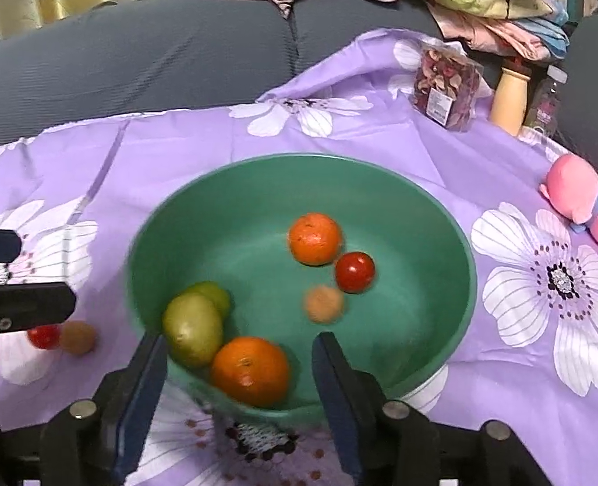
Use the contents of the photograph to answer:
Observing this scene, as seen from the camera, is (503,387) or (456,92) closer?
(503,387)

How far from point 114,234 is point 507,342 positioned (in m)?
0.337

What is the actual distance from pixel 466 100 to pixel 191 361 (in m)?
0.528

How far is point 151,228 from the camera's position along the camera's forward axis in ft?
0.702

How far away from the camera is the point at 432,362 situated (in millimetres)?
142

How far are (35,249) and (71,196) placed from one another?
10.0 cm

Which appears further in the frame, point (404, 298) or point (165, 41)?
point (165, 41)

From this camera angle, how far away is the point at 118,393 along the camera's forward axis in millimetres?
75

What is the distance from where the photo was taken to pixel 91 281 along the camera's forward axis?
0.249 meters

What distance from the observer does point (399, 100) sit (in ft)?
1.697

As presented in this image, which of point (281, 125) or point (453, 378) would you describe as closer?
point (453, 378)

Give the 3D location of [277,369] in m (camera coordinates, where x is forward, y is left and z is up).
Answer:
(0.186, 0.010, -0.069)

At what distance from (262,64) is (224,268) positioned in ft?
1.434

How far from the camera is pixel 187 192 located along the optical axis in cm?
24.2

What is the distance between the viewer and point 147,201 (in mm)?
341

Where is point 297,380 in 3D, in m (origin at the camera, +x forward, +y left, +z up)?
(0.215, -0.001, -0.087)

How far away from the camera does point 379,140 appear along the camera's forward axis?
1.408ft

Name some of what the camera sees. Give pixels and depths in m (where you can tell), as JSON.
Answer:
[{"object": "green bowl", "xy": [445, 231], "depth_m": 0.217}, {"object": "small brown fruit", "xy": [323, 303], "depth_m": 0.236}, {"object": "pink plush toy", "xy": [597, 213]}, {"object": "beige bottle", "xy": [510, 99], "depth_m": 0.529}, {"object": "red tomato", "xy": [354, 271], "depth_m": 0.249}, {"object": "yellow-green pear", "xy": [192, 327], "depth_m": 0.189}]
